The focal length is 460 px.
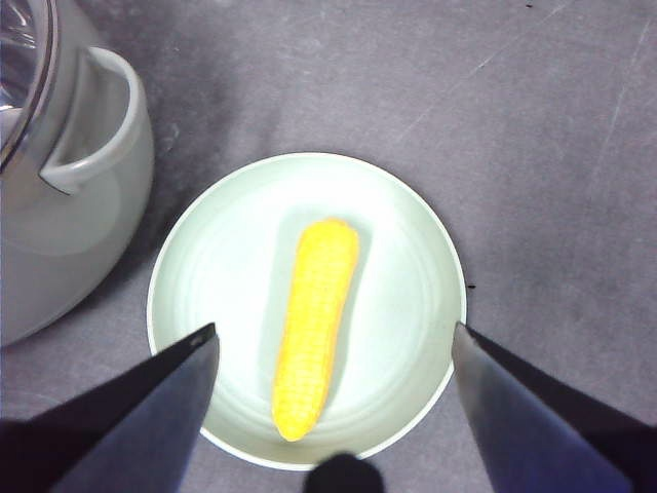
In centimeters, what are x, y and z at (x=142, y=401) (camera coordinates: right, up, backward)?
(-3.6, -2.9, -8.7)

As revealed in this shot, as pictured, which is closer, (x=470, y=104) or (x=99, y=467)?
(x=99, y=467)

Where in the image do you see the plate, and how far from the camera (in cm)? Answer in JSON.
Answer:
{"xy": [411, 266], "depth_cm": 31.9}

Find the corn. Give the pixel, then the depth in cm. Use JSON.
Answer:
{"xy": [313, 319], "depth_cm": 27.5}

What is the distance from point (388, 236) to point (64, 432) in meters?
0.270

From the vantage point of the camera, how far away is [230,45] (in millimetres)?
381

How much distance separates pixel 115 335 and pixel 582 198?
1.122ft

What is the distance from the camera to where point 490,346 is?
0.115 meters

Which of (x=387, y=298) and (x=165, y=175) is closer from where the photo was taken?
(x=387, y=298)

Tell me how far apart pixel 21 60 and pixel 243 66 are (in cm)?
15.3

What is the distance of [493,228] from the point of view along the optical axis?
332mm

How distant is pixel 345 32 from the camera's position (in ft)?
1.259

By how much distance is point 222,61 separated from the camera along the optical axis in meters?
0.377

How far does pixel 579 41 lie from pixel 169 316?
379mm

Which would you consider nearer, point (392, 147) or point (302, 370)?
point (302, 370)

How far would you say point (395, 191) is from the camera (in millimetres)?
317

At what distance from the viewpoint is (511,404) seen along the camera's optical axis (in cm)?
9.8

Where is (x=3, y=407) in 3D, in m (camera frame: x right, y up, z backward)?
(-0.218, -0.106, -0.302)

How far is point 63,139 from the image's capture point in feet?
0.718
